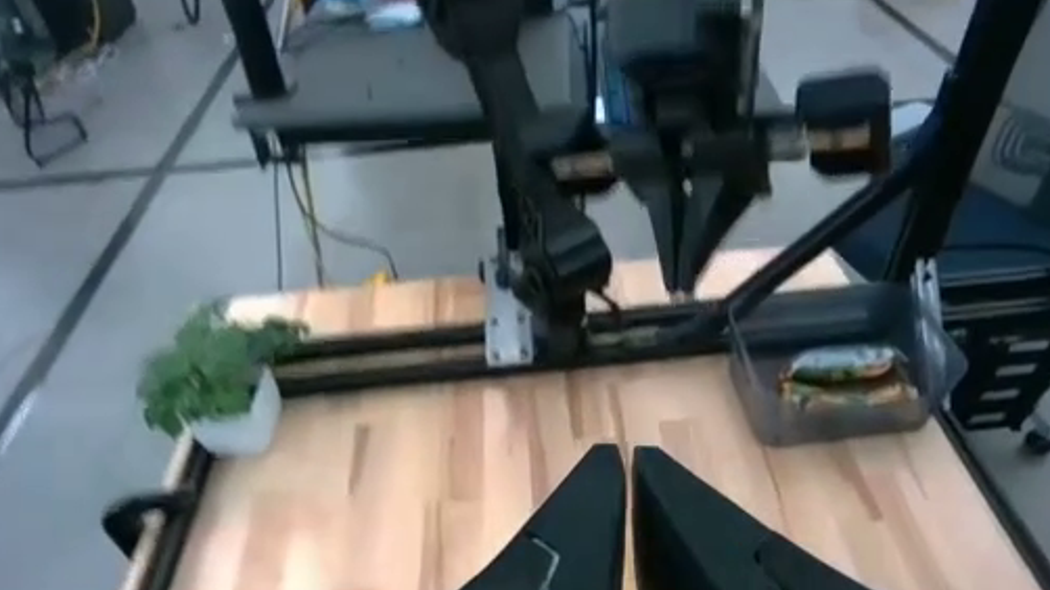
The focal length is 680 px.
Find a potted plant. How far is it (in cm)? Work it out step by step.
Position in the image: (208, 390)
Edges: (196, 437), (234, 322)
Span in pixels = √((234 - 196)² + (437 - 322)²) = 121 px
True span ≈ 11.2 cm
Distance from the camera = focal length · true span / span in pixels = 680 · 11.2 / 121 = 62.9 cm
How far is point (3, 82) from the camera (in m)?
3.00
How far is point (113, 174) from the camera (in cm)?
277.9
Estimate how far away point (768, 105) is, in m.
0.34
